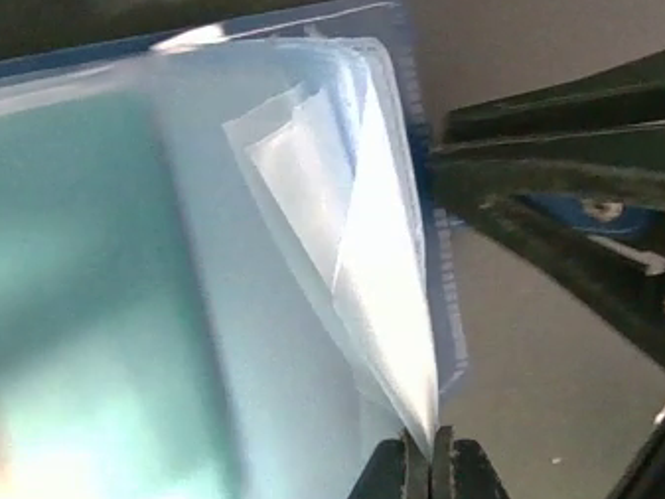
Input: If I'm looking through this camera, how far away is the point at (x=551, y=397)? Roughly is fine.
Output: The depth is 0.25 m.
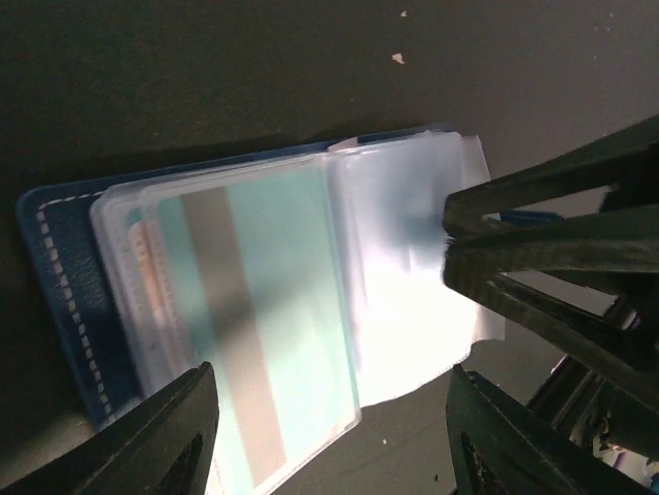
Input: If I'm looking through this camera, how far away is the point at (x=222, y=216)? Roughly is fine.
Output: The depth is 0.11 m.
